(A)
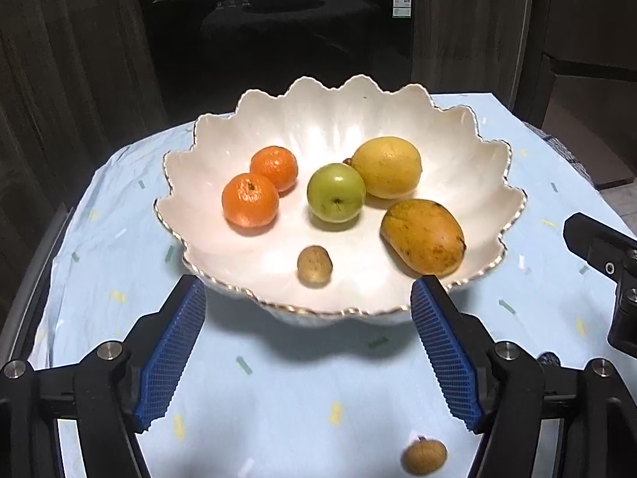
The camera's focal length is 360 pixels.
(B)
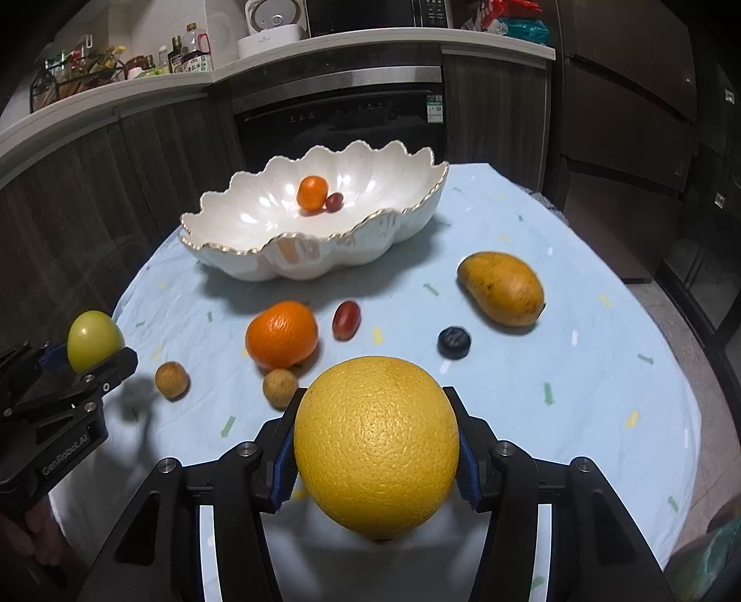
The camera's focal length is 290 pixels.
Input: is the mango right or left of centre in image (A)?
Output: right
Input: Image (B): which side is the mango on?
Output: right
